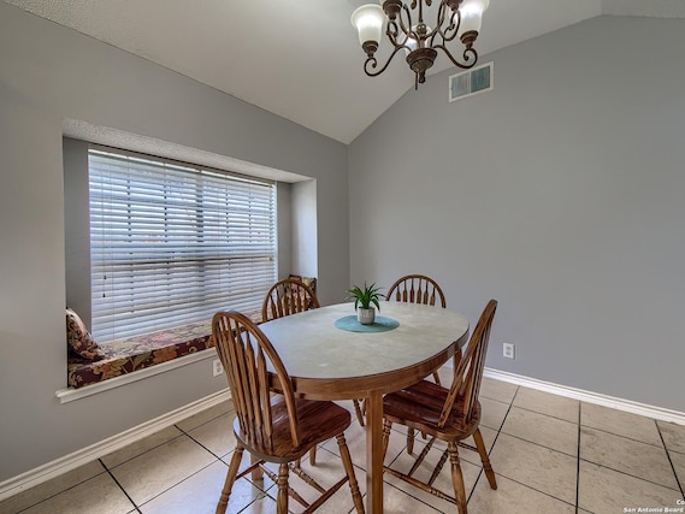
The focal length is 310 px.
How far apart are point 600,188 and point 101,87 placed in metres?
3.31

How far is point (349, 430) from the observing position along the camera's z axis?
2.01m

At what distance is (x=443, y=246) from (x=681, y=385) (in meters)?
1.83

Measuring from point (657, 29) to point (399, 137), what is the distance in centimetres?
189

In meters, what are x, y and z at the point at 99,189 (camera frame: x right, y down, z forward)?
(-1.66, -0.46, 2.09)

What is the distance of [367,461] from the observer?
116 centimetres

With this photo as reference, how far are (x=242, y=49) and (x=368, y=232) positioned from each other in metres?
2.02

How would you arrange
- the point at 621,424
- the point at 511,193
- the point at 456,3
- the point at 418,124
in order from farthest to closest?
the point at 418,124 → the point at 511,193 → the point at 621,424 → the point at 456,3

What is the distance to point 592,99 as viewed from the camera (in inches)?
88.1

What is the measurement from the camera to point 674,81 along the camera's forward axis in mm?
1984

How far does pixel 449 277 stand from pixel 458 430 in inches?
70.1

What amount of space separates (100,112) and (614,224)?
340 centimetres

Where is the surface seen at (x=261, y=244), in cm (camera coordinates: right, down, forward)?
(-85, -13, 324)

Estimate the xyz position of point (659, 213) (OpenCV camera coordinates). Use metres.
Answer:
(2.11, -0.29, 2.05)

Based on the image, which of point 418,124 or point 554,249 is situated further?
point 418,124

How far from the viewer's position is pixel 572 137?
91.2 inches

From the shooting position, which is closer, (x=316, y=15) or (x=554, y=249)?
(x=316, y=15)

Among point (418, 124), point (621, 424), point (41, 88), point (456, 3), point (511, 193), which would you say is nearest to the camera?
point (456, 3)

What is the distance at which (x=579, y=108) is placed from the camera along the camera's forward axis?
2286 millimetres

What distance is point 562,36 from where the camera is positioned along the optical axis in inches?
91.8

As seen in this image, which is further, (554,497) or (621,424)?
(621,424)

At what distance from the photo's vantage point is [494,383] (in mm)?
2648

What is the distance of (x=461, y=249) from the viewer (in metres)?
2.83
